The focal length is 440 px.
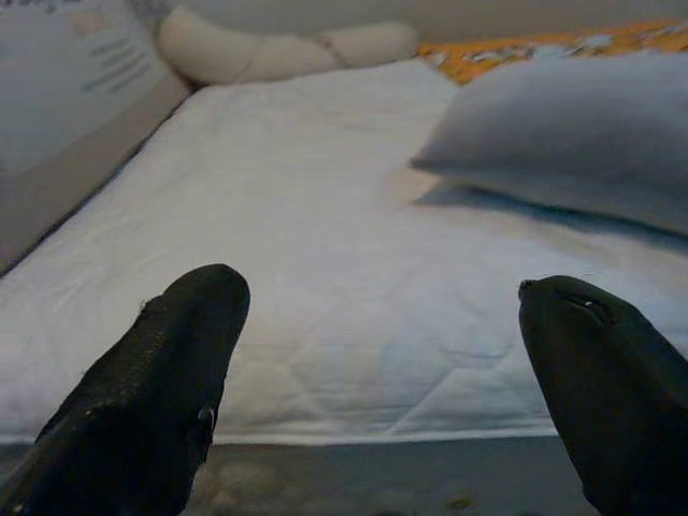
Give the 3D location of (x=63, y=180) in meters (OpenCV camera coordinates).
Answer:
(-0.417, -0.116, 0.638)

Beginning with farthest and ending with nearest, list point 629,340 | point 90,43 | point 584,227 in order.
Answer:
point 90,43, point 584,227, point 629,340

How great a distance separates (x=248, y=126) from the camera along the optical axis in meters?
0.914

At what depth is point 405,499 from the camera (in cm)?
43.9

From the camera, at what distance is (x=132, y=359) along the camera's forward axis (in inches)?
2.49

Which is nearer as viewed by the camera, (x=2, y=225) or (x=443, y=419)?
(x=443, y=419)

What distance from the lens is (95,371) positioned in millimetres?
67

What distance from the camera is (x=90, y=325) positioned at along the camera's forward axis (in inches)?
17.45

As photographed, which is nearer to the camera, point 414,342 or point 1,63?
point 414,342

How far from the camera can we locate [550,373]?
0.086m

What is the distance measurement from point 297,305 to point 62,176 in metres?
0.450

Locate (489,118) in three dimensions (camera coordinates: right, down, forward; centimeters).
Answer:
(15.6, -15.5, 48.4)

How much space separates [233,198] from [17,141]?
279 mm

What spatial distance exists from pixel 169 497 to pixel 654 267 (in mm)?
494

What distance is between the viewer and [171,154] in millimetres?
828

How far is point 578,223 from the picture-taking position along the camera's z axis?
0.495 meters

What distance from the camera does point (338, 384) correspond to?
0.386 meters

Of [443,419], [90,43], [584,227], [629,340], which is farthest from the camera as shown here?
[90,43]

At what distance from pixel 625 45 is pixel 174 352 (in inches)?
55.16

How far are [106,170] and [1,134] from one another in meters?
0.211

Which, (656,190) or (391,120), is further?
(391,120)

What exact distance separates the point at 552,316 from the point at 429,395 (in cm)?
31.2

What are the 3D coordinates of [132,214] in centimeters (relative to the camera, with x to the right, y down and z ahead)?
(-31.1, -6.4, 62.8)
